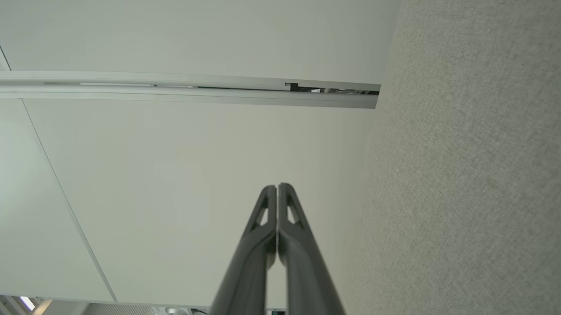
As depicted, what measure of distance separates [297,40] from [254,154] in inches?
12.94

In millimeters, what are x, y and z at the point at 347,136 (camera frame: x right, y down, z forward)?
(190, -61, 730)

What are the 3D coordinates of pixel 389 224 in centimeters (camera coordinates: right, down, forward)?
(12.6, 7.9, 29.3)

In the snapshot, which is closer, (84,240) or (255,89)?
(255,89)

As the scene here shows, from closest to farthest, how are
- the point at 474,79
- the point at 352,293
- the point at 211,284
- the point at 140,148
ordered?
the point at 474,79 → the point at 352,293 → the point at 140,148 → the point at 211,284

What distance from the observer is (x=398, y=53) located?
320mm

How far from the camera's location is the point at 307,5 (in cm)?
59.7

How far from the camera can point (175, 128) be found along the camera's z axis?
0.724m

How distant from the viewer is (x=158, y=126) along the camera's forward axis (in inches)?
28.38

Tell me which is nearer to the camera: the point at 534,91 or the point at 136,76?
the point at 534,91

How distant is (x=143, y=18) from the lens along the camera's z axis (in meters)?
0.604

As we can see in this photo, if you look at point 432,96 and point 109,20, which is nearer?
point 432,96

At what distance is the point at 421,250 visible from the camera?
225 mm

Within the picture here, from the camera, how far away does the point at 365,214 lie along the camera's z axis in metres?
0.381

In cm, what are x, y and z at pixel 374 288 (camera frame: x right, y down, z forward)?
(12.1, 16.8, 31.6)

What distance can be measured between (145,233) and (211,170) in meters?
0.376

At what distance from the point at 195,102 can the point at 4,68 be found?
0.516 m

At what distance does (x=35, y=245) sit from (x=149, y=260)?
1.315 ft

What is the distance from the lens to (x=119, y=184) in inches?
31.31

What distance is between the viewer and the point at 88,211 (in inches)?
32.28

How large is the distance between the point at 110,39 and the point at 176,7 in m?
0.189

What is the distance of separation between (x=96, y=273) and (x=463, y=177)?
3.945 ft

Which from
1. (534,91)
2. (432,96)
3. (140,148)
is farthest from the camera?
(140,148)
